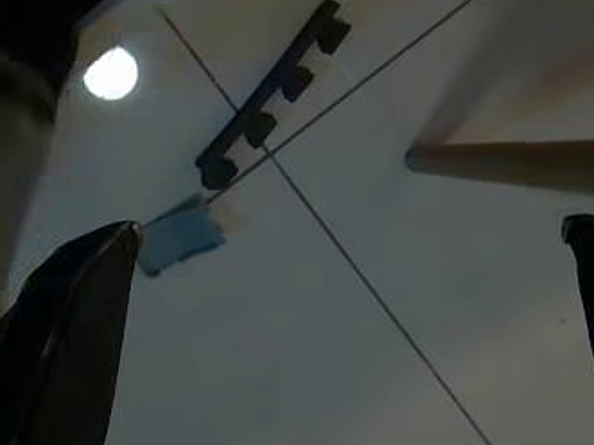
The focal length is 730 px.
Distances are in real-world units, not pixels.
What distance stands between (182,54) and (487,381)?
47.1 cm

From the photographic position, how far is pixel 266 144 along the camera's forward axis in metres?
0.660

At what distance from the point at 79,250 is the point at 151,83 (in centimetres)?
54.6

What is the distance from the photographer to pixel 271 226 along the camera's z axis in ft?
2.226

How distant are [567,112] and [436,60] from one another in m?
0.165

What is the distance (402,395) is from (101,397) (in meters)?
0.709

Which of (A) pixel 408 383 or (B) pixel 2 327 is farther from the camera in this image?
(A) pixel 408 383

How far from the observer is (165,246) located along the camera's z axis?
2.153 ft

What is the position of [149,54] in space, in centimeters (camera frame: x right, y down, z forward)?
(-12.5, -14.3, 61.4)

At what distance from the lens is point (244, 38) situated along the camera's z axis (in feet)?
2.090

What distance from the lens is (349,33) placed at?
64.5 cm

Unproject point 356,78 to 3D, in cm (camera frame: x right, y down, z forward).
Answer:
(5.4, -13.2, 66.1)

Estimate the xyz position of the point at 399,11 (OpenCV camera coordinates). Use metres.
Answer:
(0.094, -0.193, 0.656)

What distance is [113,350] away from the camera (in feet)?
0.350

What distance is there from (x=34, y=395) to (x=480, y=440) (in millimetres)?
814

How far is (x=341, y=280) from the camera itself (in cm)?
71.5

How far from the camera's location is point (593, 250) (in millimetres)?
108

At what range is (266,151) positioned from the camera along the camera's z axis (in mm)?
661

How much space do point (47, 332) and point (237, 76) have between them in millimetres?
578

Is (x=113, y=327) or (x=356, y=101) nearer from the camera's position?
(x=113, y=327)

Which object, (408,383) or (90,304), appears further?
(408,383)
